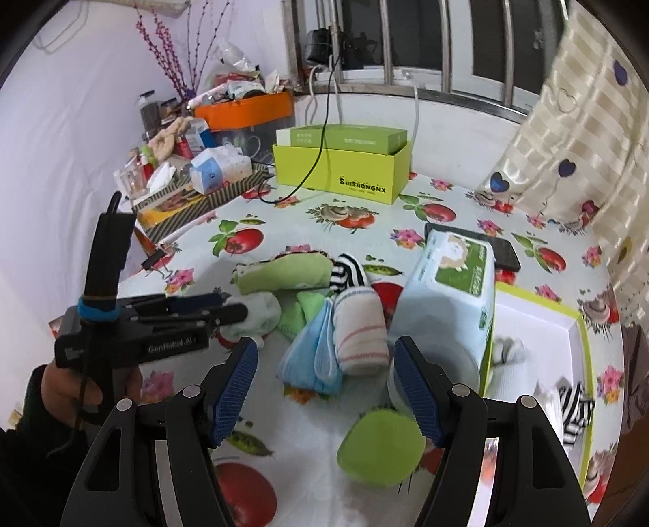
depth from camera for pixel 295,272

10.5 in

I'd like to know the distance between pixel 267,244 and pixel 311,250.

2.8 in

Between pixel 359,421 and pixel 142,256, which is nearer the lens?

pixel 359,421

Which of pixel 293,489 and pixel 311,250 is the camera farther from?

pixel 311,250

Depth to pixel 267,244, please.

14.7 in

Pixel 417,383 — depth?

3.4 in

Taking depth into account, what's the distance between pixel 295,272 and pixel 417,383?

7.8 in

